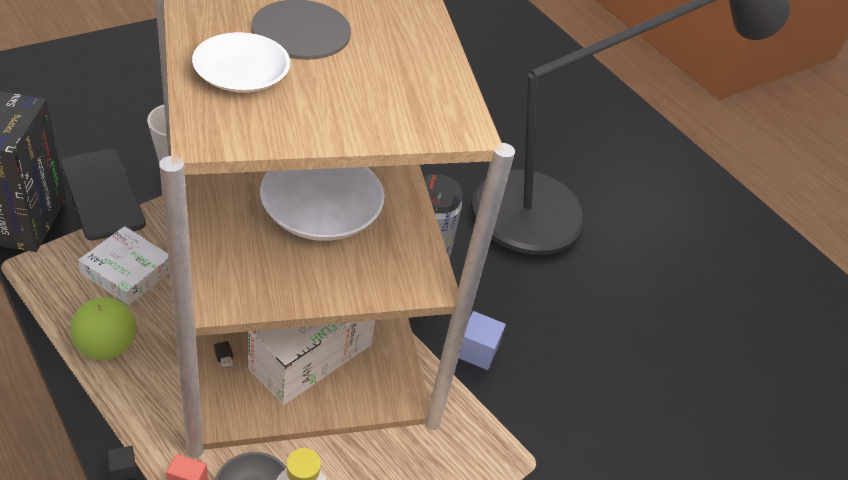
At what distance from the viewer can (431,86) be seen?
78.7cm

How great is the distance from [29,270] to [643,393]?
2.489 feet

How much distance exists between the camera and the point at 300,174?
3.139ft

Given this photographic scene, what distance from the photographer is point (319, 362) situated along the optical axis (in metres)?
1.01

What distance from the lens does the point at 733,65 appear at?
2.66 metres

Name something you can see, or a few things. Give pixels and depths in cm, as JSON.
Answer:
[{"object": "block", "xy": [122, 463], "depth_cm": 92.2}, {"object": "box", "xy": [125, 265], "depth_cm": 109.7}]

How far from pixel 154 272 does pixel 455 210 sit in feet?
1.22

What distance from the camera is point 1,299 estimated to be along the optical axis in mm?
1893

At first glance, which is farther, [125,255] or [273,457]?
[125,255]

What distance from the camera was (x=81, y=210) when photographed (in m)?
1.17

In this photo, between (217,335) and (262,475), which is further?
(217,335)

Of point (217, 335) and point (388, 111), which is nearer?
point (388, 111)

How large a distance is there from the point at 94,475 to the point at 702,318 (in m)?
0.77

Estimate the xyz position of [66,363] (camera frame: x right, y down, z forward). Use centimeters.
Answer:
(-40.1, 13.9, 102.3)

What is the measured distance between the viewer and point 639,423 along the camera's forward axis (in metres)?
1.07

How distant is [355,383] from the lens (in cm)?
104.2

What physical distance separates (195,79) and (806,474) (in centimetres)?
81.0

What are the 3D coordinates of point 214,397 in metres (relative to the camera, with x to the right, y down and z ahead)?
(-0.231, 0.173, 1.004)
